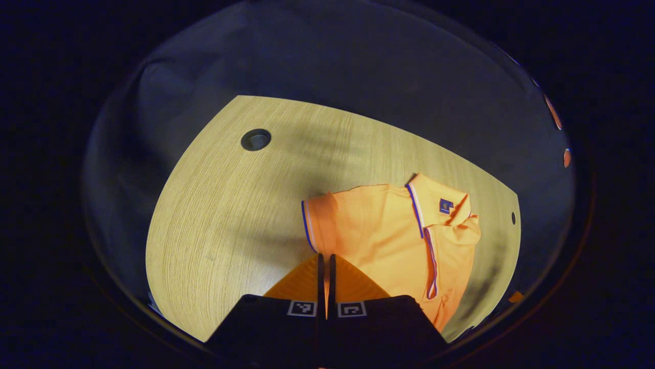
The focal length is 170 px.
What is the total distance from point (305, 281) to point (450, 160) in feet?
1.302

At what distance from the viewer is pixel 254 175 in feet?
0.737

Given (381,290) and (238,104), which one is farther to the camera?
(238,104)

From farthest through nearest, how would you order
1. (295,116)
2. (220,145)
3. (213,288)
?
(295,116) → (220,145) → (213,288)

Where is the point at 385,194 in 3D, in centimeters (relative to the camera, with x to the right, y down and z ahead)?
(8.7, 0.9, 23.9)

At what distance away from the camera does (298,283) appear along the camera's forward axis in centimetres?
9.1

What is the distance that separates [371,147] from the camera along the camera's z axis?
0.911 ft

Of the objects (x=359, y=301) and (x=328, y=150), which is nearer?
(x=359, y=301)

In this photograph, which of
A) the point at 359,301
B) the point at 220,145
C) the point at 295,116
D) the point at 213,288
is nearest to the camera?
the point at 359,301

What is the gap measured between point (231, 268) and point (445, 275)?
0.325 meters

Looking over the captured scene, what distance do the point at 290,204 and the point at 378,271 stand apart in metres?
0.158

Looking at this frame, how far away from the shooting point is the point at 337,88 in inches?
10.21

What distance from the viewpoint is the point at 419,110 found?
0.813 ft

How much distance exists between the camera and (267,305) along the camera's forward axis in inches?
2.27

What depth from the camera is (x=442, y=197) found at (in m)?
0.246

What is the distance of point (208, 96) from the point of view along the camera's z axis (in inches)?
9.63

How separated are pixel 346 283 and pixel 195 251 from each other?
21.5 centimetres

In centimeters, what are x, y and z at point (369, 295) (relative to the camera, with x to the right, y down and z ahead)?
(2.4, 7.1, 7.6)

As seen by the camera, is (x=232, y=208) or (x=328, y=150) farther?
(x=328, y=150)

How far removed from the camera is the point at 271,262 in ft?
0.581

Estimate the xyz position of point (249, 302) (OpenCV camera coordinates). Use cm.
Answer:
(-4.1, 6.6, 5.8)

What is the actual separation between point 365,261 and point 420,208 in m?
0.129

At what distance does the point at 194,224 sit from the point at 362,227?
9.69 inches
